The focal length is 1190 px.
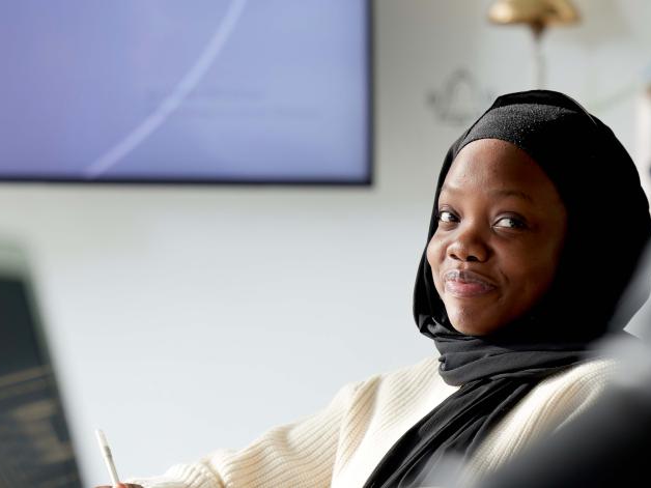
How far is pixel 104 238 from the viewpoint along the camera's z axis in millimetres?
2984

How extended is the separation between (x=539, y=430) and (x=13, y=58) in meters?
1.81

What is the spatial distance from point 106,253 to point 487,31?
1.09m

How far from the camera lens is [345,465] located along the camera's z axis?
168 centimetres

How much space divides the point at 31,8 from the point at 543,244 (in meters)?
1.64

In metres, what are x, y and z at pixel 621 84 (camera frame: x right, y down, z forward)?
(0.66, -0.36, 2.67)

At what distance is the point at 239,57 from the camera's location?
109 inches

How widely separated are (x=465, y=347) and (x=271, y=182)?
4.26ft

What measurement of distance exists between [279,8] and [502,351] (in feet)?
4.80

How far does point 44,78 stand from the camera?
275 cm

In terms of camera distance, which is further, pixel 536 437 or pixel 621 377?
pixel 536 437

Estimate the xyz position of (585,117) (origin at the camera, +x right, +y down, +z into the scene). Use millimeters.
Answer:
(343, -167, 1570)

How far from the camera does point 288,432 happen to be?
5.87ft

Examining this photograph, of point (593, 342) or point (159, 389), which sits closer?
point (593, 342)

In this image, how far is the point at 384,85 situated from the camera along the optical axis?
9.49 ft

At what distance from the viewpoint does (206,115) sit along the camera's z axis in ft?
9.17

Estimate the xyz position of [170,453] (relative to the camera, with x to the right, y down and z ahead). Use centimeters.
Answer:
(-40, 54, 305)

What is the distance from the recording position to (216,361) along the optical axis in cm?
303

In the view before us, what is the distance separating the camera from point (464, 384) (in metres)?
1.56

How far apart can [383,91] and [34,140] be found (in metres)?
0.84

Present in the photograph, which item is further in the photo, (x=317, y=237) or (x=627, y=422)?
(x=317, y=237)

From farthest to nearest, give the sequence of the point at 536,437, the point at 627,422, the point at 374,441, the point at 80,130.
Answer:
the point at 80,130, the point at 374,441, the point at 536,437, the point at 627,422

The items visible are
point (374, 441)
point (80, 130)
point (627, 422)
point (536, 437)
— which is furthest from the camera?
point (80, 130)
